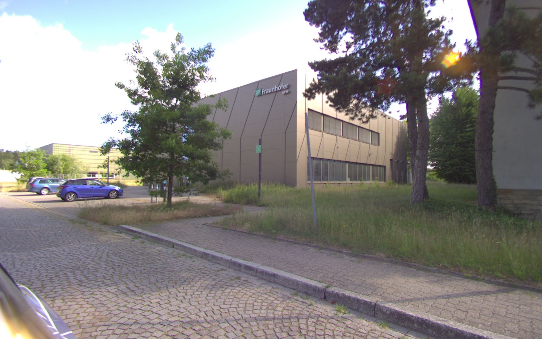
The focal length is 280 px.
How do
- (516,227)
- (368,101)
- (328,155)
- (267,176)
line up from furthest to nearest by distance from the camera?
1. (328,155)
2. (267,176)
3. (368,101)
4. (516,227)

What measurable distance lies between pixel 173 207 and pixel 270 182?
1046 centimetres

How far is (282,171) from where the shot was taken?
23.4m

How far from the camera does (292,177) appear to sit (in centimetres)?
2272

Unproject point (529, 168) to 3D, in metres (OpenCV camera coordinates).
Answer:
(12.52, -0.01, 13.42)

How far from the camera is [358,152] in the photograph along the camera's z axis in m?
31.4

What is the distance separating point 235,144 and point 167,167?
50.9 ft

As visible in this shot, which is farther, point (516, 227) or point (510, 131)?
point (510, 131)

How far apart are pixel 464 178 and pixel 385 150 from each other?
1561 centimetres

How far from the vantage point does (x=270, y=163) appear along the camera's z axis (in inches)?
961

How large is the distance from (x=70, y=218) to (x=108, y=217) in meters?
3.07

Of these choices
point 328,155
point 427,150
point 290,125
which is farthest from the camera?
point 328,155

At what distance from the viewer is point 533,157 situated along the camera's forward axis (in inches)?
525

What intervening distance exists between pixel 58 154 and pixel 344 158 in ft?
238

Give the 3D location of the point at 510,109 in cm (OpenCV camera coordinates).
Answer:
(1205, -285, 1392)

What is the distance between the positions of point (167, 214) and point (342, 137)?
22.4 meters

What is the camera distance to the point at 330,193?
65.2ft

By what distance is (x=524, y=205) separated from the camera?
13.5 meters

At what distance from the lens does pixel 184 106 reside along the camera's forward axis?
11.7 meters

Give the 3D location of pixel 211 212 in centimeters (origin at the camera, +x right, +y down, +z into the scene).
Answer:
(-210, 161, 1071)

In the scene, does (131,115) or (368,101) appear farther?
(131,115)

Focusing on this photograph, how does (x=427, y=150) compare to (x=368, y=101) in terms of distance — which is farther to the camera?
(x=427, y=150)

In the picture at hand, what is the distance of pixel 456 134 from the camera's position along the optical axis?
138 feet
